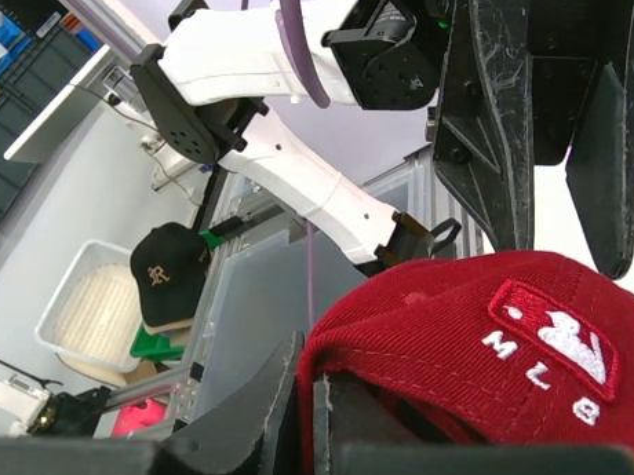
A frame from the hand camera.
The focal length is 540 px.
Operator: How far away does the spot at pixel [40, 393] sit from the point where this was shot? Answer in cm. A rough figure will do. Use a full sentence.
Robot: The camera is separated from the spot at pixel [40, 393] by 106 centimetres.
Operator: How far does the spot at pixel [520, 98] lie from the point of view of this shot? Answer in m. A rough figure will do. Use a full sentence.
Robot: Looking through the camera, the spot at pixel [520, 98] is about 0.19 metres away.
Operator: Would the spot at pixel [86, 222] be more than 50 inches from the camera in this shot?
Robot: yes
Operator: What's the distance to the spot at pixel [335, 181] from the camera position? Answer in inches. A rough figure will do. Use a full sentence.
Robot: From the viewpoint of this photo, the spot at pixel [335, 181] is 23 inches away.
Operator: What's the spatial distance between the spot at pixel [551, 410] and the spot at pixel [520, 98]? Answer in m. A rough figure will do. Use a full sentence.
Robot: distance from the spot at pixel [551, 410] to the spot at pixel [520, 98] is roughly 0.12 metres
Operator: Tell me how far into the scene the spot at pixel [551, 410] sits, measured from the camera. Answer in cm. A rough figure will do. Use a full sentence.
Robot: Along the camera's viewing axis, the spot at pixel [551, 410] is 10 centimetres out.
